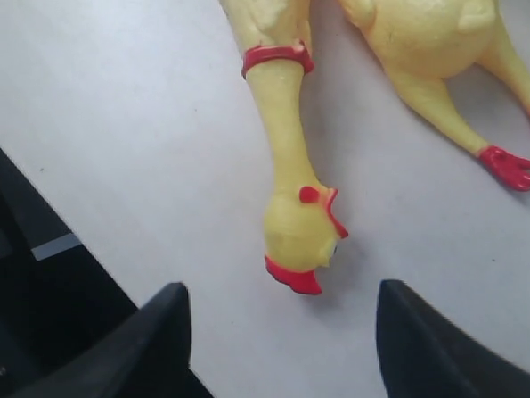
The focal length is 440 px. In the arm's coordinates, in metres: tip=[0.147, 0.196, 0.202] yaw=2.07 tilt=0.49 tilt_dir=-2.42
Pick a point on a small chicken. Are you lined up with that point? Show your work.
Small chicken: pixel (424, 40)
Where the gripper would land: (307, 274)
Error right in the image ≈ 0.075 m
Error up in the image ≈ 0.155 m
Image right, in the arm's axes = (cos(yaw), sin(yaw)) = (cos(2.07), sin(2.07)) = (-0.479, 0.878)
Image up, in the arm's axes = (-sin(yaw), cos(yaw)) = (-0.878, -0.479)
Move = error right × image right + error up × image up = 0.075 × (-0.479, 0.878) + 0.155 × (-0.878, -0.479) = (-0.172, -0.008) m
New position = tip + move = (0.147, 0.196) + (-0.172, -0.008) = (-0.025, 0.188) m
Length of the move = √((-0.172)² + (-0.008)²) = 0.172 m
Lined up (within 0.02 m)? 0.172 ≥ 0.02, so no
